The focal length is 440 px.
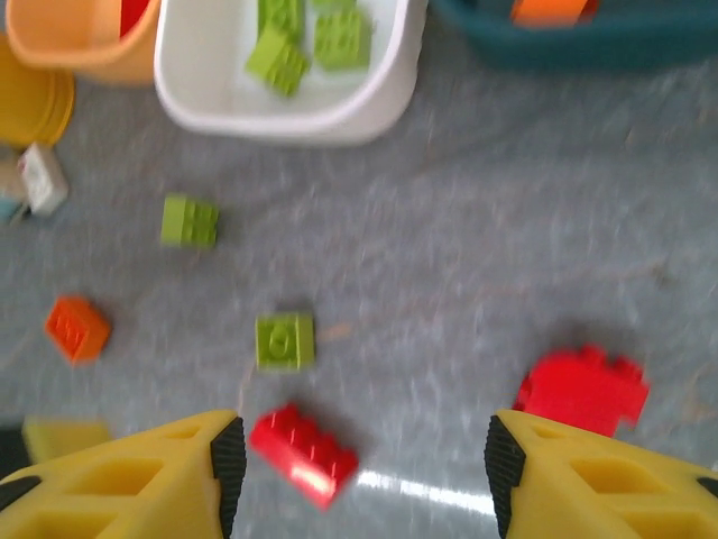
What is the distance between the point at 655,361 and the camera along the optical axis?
0.216m

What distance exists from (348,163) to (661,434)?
0.229m

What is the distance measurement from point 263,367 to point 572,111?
0.235 meters

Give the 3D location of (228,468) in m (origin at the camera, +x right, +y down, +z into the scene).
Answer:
(-0.026, 0.039, 0.083)

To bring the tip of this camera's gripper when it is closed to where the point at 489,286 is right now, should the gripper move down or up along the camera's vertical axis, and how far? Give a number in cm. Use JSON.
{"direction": "up", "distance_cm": 2.3}

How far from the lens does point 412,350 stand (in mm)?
264

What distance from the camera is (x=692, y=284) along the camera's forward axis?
21.2 cm

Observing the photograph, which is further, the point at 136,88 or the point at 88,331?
the point at 136,88

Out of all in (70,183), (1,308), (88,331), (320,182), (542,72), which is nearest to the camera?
(542,72)

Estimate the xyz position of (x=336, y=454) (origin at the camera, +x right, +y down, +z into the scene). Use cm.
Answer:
(-1.7, 11.4, 26.4)

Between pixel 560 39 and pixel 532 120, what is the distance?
62mm

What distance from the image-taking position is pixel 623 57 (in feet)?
0.673

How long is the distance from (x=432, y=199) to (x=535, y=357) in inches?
4.22

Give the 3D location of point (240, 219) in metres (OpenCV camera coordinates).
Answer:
(-0.089, -0.034, 0.319)

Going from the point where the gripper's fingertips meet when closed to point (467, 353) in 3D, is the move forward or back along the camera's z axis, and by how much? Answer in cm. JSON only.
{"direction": "forward", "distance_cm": 15.8}

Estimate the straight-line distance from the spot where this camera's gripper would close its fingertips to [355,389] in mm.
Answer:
189

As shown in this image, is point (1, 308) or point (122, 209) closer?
point (122, 209)

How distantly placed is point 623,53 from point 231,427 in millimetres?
226

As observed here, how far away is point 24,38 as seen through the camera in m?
0.331

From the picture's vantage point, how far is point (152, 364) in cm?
34.5

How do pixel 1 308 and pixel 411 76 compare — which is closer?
pixel 411 76

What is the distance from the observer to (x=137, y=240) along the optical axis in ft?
1.176

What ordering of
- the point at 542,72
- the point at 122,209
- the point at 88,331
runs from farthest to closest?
1. the point at 122,209
2. the point at 88,331
3. the point at 542,72

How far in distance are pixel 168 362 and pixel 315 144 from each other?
0.201 m

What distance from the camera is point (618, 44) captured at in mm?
188

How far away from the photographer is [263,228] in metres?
0.311

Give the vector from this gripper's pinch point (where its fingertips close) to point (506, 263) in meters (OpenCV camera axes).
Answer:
(0.080, -0.037, 0.152)
